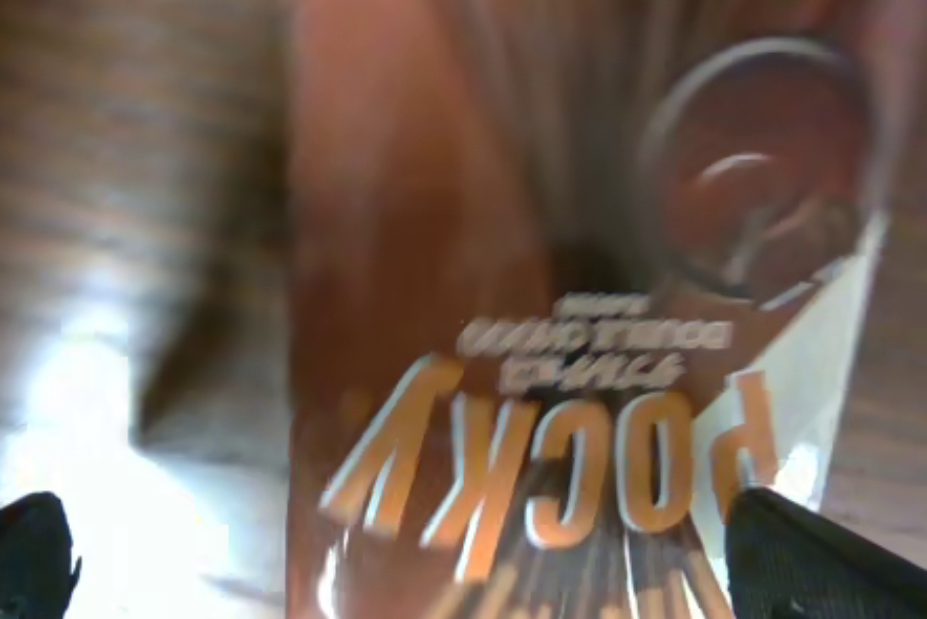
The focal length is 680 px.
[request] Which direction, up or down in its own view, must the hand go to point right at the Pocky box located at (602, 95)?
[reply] up
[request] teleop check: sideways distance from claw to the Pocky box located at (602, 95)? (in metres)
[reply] right: 0.031
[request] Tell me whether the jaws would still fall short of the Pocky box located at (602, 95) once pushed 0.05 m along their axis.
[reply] no
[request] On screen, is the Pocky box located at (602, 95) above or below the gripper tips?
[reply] above
